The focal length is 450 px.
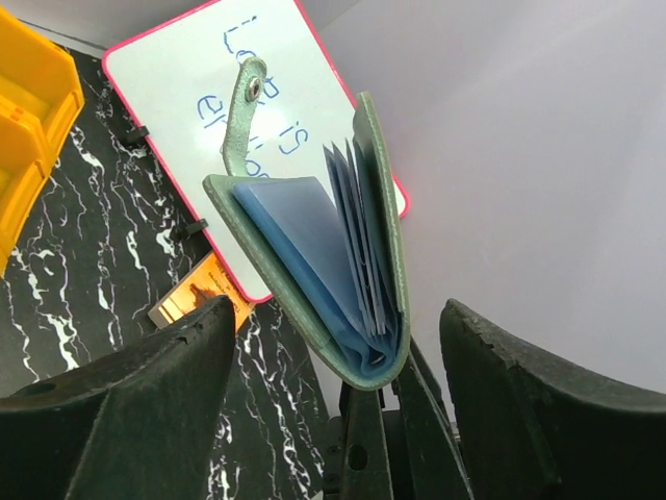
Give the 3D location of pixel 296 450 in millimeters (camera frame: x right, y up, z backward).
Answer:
(-56, -306, -682)

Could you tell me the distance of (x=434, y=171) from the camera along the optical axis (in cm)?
70.8

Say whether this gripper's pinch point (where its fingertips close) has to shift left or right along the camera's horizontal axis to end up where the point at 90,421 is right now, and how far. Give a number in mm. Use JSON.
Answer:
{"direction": "left", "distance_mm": 37}

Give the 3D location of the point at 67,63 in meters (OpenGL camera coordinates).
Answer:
(-0.306, 0.215, -0.522)

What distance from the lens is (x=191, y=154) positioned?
66.0cm

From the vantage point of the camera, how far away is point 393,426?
179mm

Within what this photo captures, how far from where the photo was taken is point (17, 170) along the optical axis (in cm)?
48.5

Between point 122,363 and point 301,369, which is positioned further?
point 301,369

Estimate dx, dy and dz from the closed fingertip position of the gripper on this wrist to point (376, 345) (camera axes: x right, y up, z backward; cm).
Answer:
(1.1, -0.6, 2.9)

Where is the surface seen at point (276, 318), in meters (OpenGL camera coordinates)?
(-0.095, -0.115, -0.760)

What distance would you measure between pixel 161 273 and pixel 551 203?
545 mm

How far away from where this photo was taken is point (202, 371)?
118 millimetres

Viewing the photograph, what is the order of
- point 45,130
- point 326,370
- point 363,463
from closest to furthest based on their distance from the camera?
point 363,463
point 45,130
point 326,370

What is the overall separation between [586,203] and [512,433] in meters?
0.61

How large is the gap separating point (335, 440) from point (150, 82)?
603 mm

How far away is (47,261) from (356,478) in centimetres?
46.4

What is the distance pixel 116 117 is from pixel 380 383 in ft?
2.15

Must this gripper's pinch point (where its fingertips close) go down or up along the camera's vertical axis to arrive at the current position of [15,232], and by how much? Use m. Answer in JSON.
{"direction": "up", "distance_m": 0.036}

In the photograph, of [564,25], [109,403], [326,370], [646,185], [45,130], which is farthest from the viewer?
[326,370]

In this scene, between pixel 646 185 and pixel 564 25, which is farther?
pixel 564 25

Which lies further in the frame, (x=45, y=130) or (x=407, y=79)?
(x=407, y=79)

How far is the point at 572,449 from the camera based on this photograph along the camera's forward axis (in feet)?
0.21

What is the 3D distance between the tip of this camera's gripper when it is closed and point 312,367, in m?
0.67

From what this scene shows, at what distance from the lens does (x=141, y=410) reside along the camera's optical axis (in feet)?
0.27

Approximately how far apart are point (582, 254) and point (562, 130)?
17.4cm

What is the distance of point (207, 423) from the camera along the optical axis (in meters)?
0.12

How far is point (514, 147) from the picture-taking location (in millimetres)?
648
